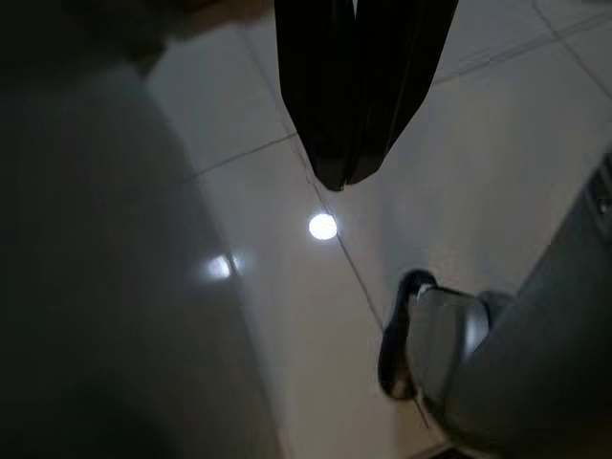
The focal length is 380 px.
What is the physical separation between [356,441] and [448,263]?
32.0 cm

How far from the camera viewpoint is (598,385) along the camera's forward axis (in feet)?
0.311

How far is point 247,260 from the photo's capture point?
641mm

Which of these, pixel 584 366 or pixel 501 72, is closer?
pixel 584 366

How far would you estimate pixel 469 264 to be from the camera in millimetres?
632

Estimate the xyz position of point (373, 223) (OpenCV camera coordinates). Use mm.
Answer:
(116, -22, 655)

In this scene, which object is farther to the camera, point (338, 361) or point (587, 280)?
point (338, 361)

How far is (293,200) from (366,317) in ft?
0.768

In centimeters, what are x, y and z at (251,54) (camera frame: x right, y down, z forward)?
(-11.2, -36.7, 76.4)

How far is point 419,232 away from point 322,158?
1.936 ft

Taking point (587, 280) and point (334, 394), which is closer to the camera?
point (587, 280)

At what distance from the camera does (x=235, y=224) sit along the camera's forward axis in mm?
653

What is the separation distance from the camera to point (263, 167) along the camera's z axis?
67.2cm

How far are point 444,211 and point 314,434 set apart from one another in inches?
16.64

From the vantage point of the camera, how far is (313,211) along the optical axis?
655 millimetres

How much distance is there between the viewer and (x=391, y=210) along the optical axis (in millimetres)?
657

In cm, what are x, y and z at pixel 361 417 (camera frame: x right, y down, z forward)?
(8.7, 28.6, 59.4)

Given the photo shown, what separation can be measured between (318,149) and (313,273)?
0.559 metres

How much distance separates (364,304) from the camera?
0.627 meters

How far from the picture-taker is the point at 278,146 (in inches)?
26.61

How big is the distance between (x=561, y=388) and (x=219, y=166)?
25.19 inches
